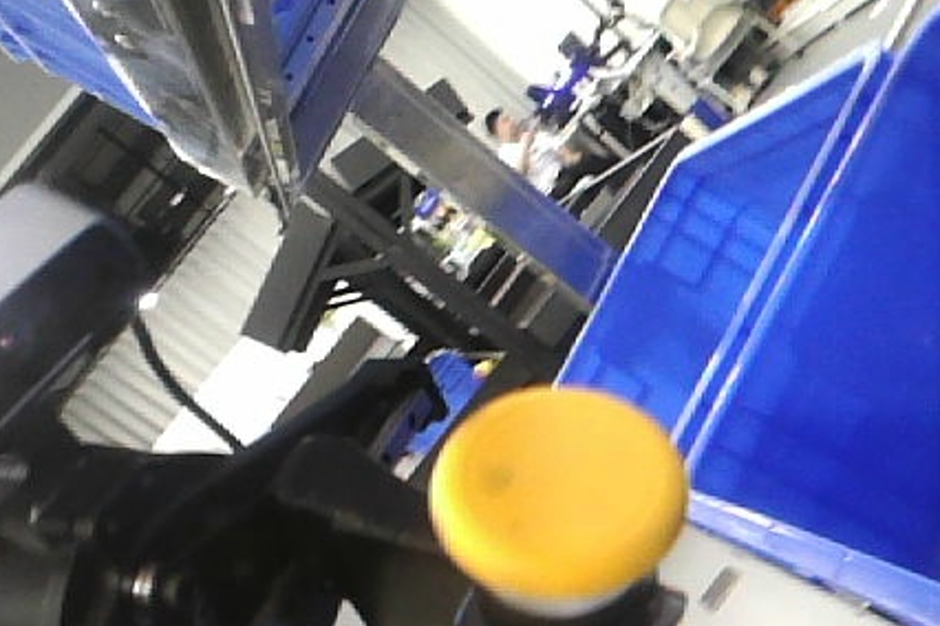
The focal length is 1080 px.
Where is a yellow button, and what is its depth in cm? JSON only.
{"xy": [559, 490], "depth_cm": 15.7}
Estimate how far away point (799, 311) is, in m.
0.62
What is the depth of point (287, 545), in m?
0.24
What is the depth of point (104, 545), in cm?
21.4
